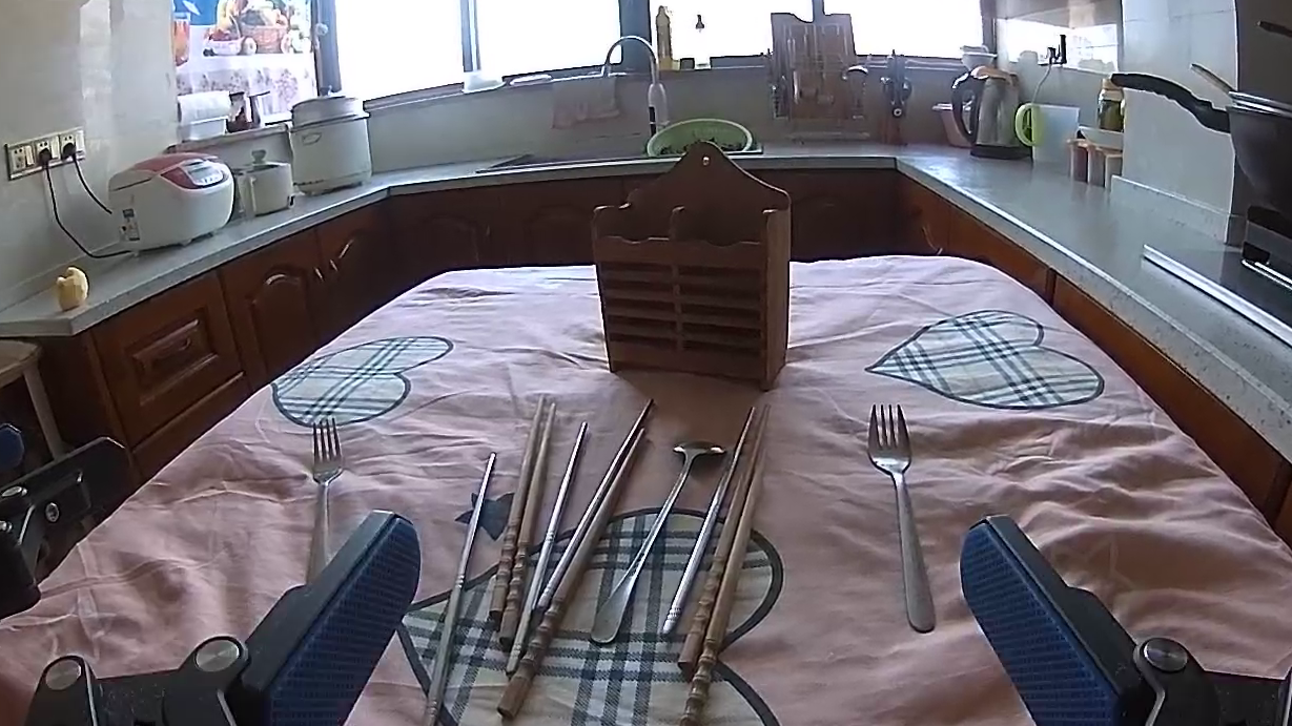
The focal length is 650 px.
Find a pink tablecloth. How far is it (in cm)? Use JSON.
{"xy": [1043, 481], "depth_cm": 33.8}
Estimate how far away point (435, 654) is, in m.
0.26
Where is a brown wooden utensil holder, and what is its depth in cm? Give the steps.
Location: (694, 282)
Opposite edges: (687, 374), (694, 144)
Size in pixels = sqrt((694 - 687)**2 + (374 - 144)**2) = 230 px
Real size ~ 19.3 cm
Distance = focal length * real size / size in pixels = 650 * 19.3 / 230 = 54.5 cm
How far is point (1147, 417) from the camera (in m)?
0.39
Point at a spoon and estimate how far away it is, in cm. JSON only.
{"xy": [629, 587], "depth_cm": 30.3}
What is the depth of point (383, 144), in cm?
229.6
